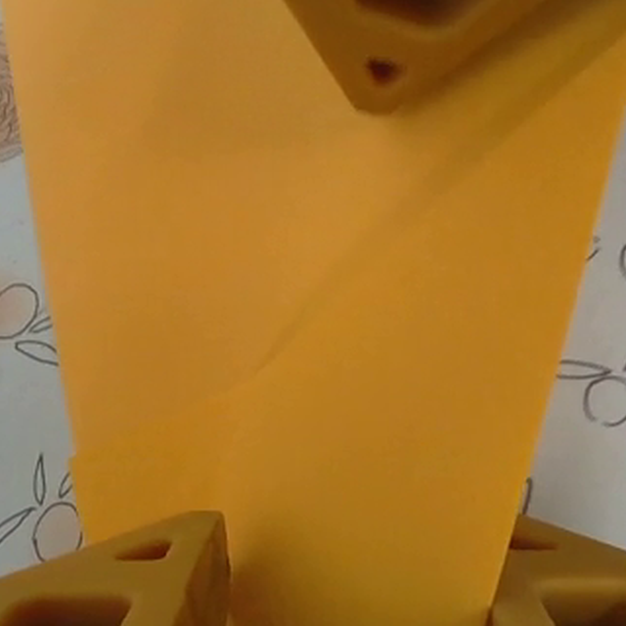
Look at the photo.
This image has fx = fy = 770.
What's the straight-line gap from fingertip to the paper located at x=288, y=241? Tell me briefly.

Looks like 0.039m.

